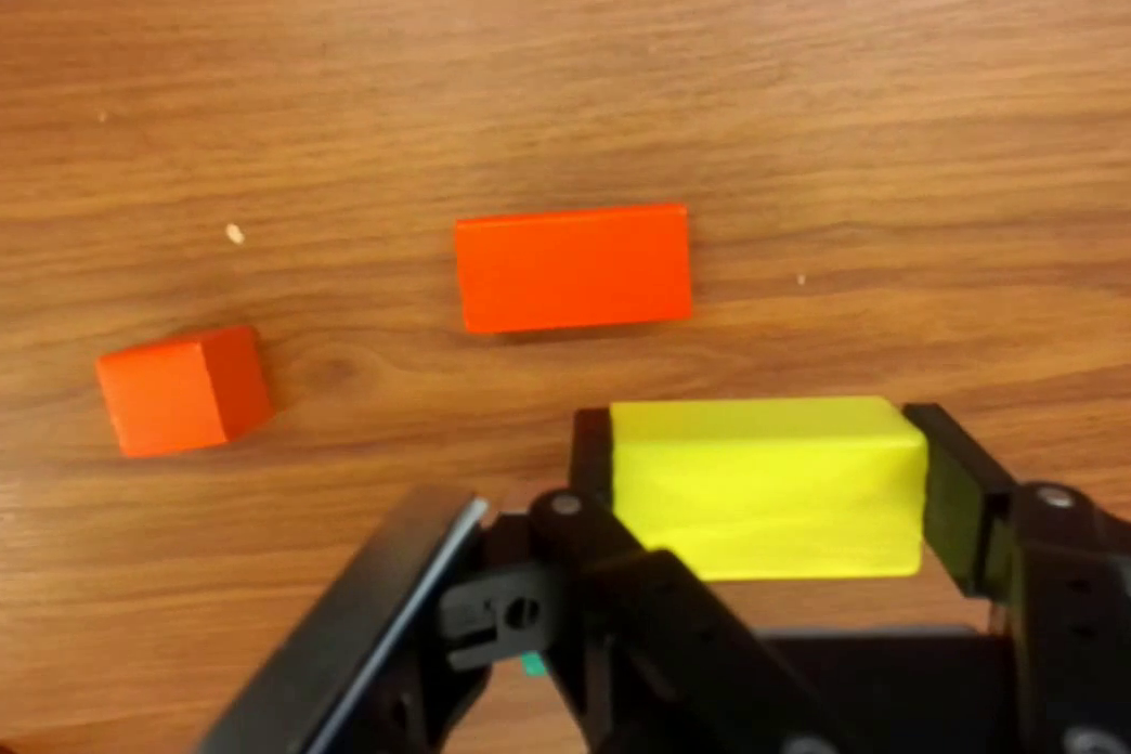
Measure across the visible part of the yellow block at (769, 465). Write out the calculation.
True size ≈ 3.6 cm
Opposite edges: (768, 398), (772, 579)
Size in the image = √((772 − 768)² + (579 − 398)²) = 181 px
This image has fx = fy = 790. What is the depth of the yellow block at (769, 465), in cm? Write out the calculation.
Distance from the camera = focal length × true size ÷ size in the image = 790 × 3.6 ÷ 181 = 15.7 cm
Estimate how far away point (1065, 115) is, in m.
0.218
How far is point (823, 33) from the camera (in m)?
0.215
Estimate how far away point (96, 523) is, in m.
0.252
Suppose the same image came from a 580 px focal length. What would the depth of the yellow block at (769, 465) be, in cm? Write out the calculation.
Distance from the camera = focal length × true size ÷ size in the image = 580 × 3.6 ÷ 181 = 11.5 cm
